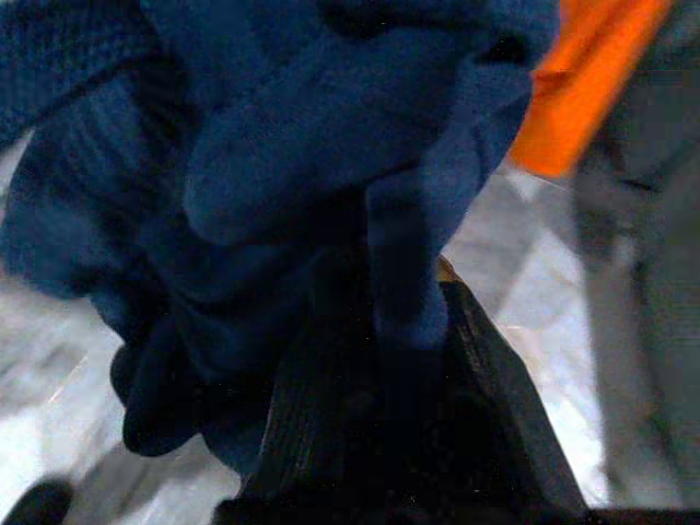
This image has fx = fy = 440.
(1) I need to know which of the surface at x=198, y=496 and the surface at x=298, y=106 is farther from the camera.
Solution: the surface at x=198, y=496
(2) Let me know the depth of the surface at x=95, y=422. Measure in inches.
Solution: approximately 27.2 inches
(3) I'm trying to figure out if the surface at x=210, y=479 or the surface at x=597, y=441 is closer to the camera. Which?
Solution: the surface at x=210, y=479
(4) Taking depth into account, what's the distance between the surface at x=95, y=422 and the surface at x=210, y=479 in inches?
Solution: approximately 8.0 inches
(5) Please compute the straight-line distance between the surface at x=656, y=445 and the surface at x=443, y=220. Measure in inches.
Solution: approximately 40.0 inches
